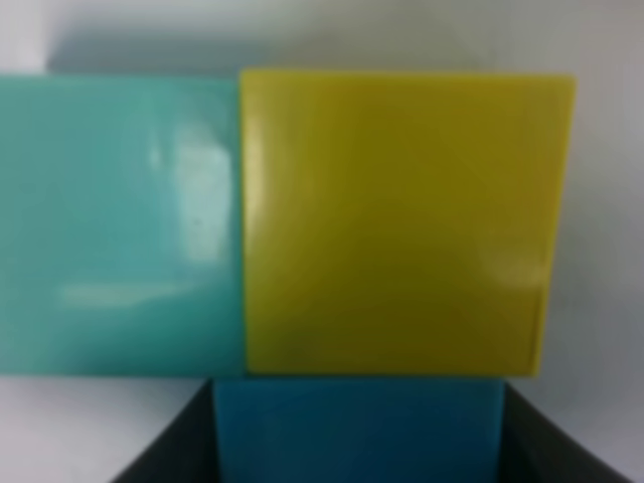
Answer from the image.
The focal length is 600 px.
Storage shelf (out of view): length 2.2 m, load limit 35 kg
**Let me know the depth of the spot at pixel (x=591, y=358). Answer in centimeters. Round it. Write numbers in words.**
Thirteen centimetres.

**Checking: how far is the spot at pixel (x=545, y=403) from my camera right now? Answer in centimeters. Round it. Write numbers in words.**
Thirteen centimetres.

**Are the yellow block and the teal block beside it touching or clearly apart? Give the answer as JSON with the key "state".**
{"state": "touching"}

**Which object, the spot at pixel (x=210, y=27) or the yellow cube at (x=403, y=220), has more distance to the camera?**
The spot at pixel (x=210, y=27).

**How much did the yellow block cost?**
The photo can't show what the yellow block cost.

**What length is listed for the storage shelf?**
2.2 m

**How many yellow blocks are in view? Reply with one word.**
One

